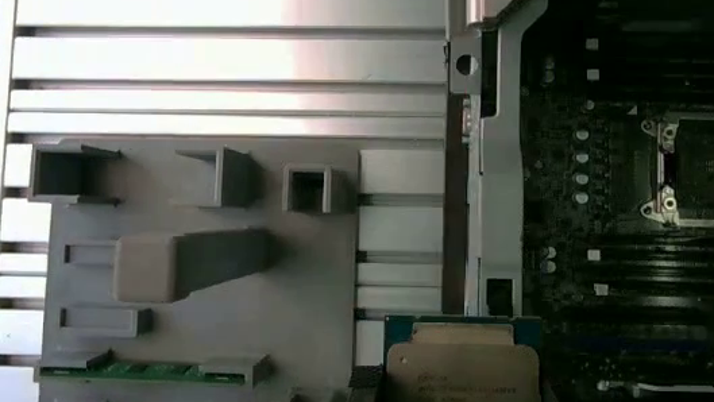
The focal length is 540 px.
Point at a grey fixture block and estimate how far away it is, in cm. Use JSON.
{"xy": [159, 266], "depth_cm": 23.1}
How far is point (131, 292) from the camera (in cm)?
23.1
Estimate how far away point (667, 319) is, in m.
0.345
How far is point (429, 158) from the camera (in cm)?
37.9
